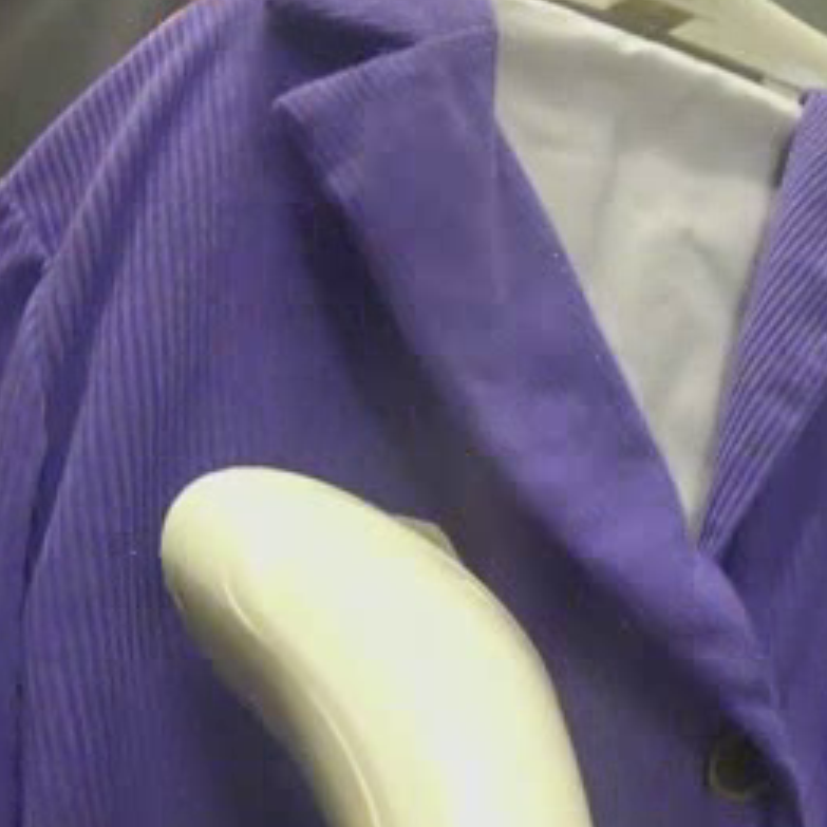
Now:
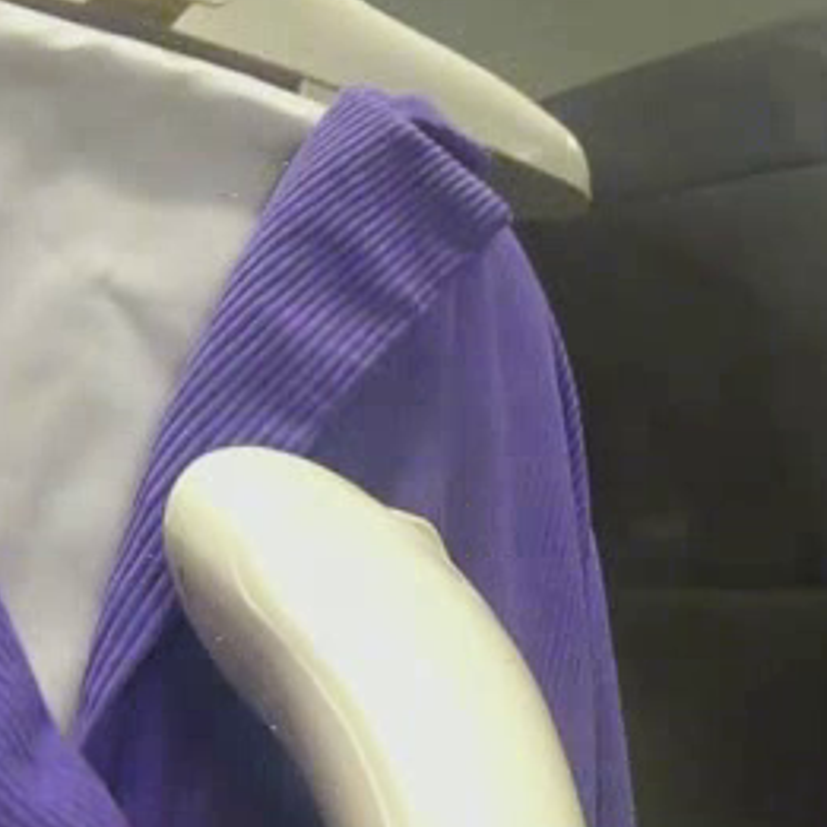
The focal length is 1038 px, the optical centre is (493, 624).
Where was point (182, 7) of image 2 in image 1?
[681, 19]
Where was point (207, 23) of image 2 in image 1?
[698, 32]
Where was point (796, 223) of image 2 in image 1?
out of view
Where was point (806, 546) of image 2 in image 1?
out of view
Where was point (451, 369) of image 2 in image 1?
out of view
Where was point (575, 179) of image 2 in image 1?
out of view
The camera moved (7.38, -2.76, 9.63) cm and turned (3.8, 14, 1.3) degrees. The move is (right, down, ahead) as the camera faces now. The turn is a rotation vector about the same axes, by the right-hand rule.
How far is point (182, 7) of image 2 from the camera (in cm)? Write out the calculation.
Same point in image 1: (681, 19)
Lens distortion: too large to triangulate
Depth ≈ 25.0 cm
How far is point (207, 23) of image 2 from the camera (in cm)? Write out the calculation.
Same point in image 1: (698, 32)
Lens distortion: too large to triangulate
Depth ≈ 25.6 cm
